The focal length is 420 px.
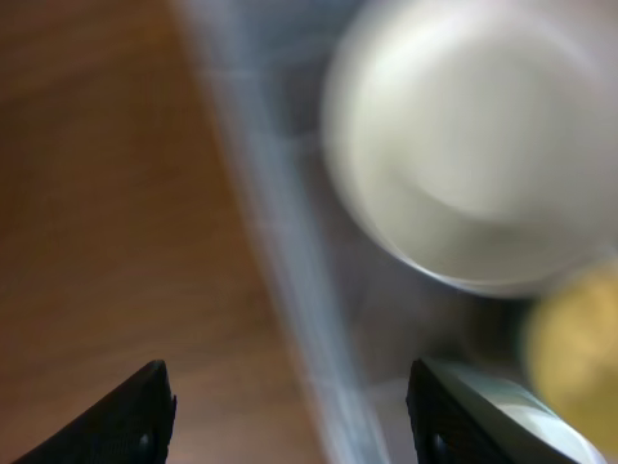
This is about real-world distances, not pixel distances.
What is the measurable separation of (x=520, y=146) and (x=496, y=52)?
0.224 ft

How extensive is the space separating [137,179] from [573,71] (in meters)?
0.337

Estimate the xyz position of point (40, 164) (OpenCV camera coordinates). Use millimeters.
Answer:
(-237, -60, 358)

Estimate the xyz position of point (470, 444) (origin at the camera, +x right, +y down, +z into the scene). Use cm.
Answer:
(2.5, 3.3, 6.6)

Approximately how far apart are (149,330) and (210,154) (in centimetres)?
15.8

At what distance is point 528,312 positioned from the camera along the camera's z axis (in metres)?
0.329

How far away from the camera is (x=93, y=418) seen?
0.214 feet

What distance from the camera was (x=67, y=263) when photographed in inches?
14.03

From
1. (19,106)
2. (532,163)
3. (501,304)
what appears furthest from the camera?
(19,106)

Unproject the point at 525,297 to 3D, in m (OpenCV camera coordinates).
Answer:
(0.169, 0.051, 0.329)

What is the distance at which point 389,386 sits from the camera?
0.337 meters

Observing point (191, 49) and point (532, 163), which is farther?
point (191, 49)

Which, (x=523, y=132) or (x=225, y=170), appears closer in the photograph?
(x=523, y=132)

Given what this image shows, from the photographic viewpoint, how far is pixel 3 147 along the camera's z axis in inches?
14.22

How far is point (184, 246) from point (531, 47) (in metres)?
0.298

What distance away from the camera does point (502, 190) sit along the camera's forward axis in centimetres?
30.8

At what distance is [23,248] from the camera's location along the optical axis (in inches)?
14.15

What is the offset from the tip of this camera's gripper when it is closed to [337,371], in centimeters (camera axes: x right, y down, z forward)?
(2.7, 7.9, 24.5)

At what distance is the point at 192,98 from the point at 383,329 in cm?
24.7

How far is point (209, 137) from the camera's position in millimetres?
348

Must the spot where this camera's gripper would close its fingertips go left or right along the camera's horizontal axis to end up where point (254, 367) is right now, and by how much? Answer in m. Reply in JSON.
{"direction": "left", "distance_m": 0.041}

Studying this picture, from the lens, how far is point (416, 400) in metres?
0.092

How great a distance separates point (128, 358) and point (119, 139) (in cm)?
18.8

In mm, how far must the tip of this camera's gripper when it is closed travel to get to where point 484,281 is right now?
200

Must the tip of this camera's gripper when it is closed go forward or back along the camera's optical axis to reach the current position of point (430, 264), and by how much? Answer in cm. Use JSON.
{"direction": "forward", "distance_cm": 17.5}

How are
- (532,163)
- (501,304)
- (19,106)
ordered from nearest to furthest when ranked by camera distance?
(532,163)
(501,304)
(19,106)

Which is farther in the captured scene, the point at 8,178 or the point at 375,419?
the point at 8,178
